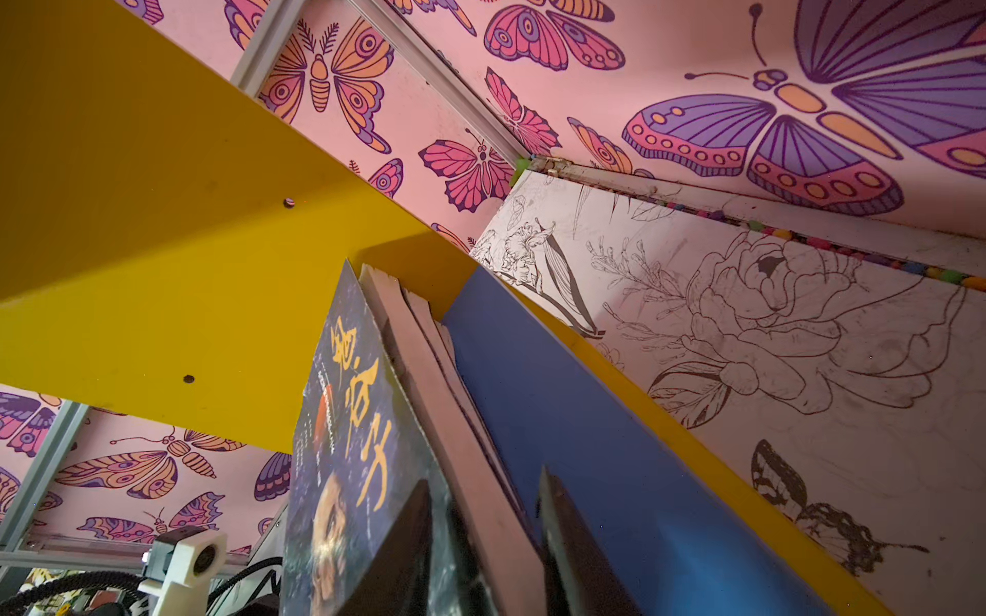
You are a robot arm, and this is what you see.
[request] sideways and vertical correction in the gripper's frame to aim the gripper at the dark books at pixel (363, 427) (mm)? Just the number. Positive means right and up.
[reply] -48, -20
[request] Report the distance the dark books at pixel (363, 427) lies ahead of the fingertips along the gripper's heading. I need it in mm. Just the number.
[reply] 44
